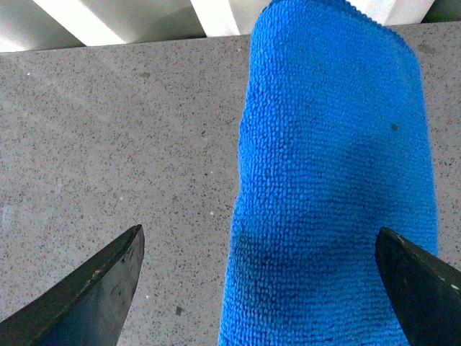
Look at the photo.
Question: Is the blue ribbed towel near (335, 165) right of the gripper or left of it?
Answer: Right

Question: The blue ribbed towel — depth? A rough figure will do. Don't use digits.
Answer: Eleven centimetres

